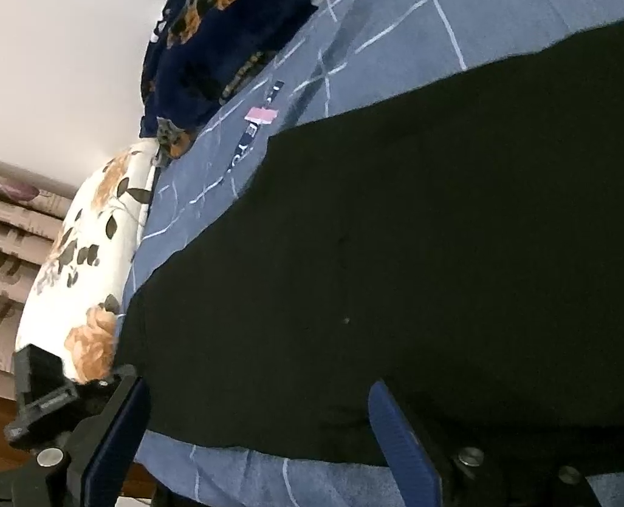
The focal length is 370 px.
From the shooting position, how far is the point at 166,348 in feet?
1.048

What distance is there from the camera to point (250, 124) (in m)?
0.404

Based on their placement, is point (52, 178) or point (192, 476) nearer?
point (192, 476)

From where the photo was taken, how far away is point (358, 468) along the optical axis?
15.2 centimetres

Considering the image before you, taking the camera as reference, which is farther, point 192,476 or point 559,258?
point 192,476

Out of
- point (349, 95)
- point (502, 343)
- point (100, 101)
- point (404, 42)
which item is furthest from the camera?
point (100, 101)

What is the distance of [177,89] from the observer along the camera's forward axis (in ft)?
1.674

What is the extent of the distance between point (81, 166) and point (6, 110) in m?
0.304

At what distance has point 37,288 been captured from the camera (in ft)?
2.445

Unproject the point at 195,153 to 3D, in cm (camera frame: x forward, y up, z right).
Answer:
(55.5, 15.9, -17.9)

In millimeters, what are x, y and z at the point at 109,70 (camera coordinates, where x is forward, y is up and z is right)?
(656, 411, -420)

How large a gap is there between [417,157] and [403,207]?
26 mm

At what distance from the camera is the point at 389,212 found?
179 mm

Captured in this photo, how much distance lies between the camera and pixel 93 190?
0.826 m

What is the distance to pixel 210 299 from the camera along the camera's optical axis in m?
0.288

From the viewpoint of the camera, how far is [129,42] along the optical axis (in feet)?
1.960

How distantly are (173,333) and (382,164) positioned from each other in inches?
9.33

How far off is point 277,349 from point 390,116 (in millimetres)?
149

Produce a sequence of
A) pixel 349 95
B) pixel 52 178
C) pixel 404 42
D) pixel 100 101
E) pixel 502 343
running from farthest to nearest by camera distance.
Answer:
pixel 52 178
pixel 100 101
pixel 349 95
pixel 404 42
pixel 502 343

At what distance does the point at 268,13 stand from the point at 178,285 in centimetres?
33.1

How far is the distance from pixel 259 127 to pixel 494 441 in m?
0.362

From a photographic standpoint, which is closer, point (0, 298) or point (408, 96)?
point (408, 96)

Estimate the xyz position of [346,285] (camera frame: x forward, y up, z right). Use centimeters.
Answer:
(18.7, -1.6, 1.7)
